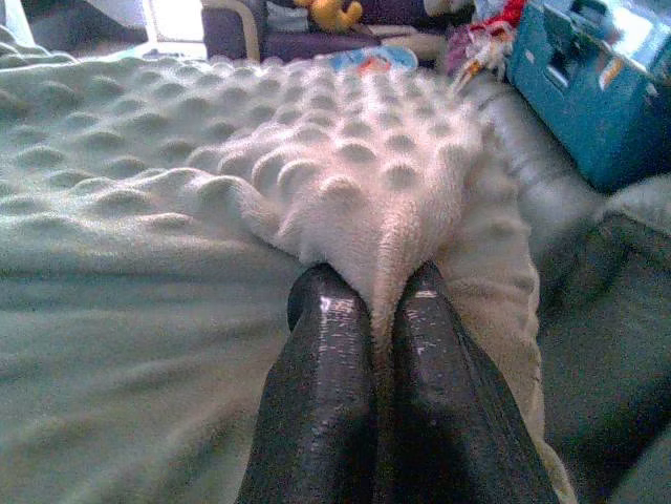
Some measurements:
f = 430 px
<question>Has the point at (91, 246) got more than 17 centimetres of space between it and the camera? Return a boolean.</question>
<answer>False</answer>
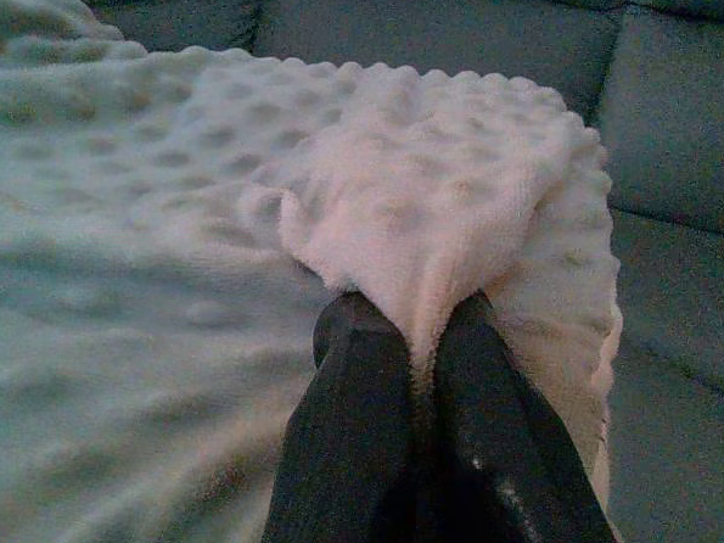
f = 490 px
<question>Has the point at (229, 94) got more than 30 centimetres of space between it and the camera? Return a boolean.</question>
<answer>False</answer>
